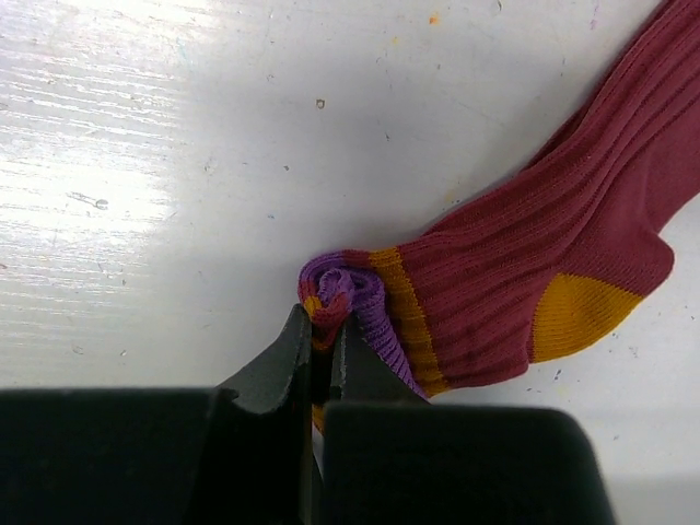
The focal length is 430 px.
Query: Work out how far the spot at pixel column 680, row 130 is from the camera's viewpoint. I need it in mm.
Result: 160 mm
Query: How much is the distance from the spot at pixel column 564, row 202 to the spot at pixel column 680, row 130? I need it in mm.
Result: 54 mm
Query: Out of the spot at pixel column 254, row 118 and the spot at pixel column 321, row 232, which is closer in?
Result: the spot at pixel column 254, row 118
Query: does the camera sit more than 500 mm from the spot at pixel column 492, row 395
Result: no
